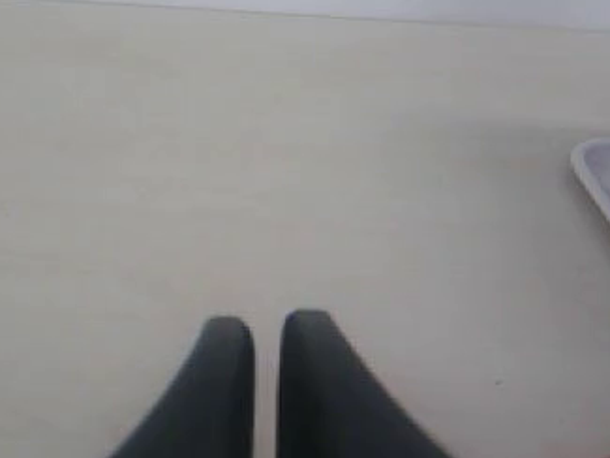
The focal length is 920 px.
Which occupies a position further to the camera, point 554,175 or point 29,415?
point 554,175

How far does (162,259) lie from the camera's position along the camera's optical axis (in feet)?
1.39

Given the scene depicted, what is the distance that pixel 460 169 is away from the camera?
51.7 centimetres

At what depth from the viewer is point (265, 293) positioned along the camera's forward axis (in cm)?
41.3

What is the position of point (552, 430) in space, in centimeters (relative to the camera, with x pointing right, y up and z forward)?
(9.5, -7.7, 36.8)

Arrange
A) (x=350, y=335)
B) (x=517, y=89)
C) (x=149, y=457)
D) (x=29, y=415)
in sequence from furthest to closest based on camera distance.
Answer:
(x=517, y=89) → (x=350, y=335) → (x=29, y=415) → (x=149, y=457)

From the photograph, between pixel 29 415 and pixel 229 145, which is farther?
pixel 229 145

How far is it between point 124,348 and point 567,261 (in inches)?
8.61

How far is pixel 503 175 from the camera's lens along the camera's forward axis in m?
0.52

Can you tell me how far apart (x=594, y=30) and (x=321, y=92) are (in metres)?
0.25

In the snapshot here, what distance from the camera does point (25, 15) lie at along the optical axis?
2.032 ft

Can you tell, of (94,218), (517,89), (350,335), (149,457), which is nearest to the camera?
(149,457)

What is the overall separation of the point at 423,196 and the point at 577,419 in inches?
6.13

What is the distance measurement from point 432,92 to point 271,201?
0.17 meters

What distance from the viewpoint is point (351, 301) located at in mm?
416

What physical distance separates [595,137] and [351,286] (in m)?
0.22

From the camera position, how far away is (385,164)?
20.22 inches

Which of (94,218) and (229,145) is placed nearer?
(94,218)

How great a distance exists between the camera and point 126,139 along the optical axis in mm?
505

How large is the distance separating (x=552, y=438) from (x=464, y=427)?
33mm

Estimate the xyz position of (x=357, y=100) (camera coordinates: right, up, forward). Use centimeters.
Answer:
(3.3, 8.0, 57.2)

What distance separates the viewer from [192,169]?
487 mm

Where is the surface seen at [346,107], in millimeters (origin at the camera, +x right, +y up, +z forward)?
(25, 74, 561)
